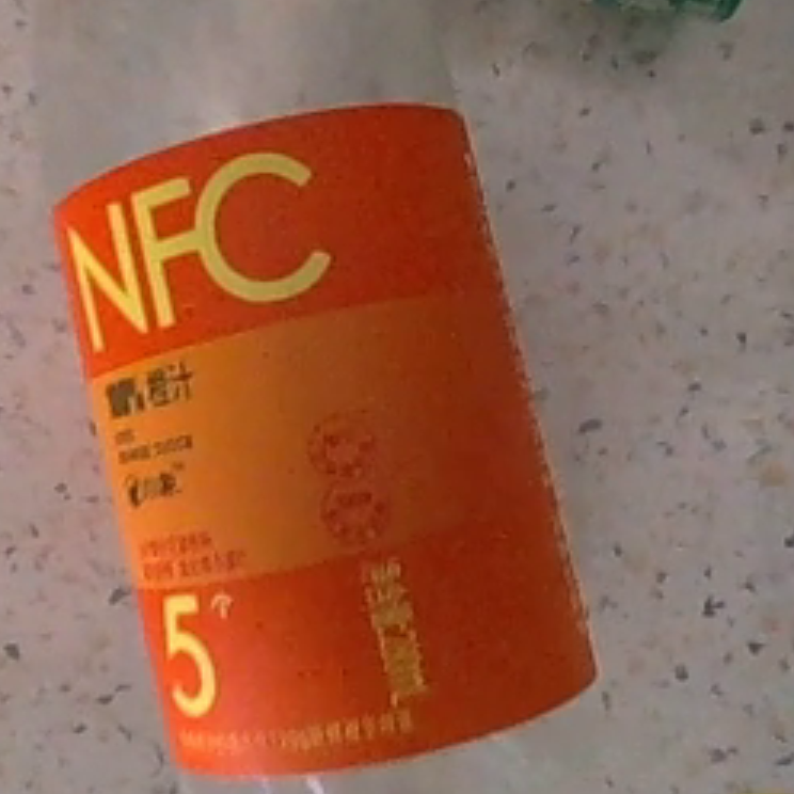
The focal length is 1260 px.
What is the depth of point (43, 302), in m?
0.207
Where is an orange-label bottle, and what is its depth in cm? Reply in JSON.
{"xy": [324, 456], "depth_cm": 14.4}
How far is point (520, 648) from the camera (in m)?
0.146
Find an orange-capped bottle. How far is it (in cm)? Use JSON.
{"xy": [360, 606], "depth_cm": 14.3}
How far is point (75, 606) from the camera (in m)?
0.209
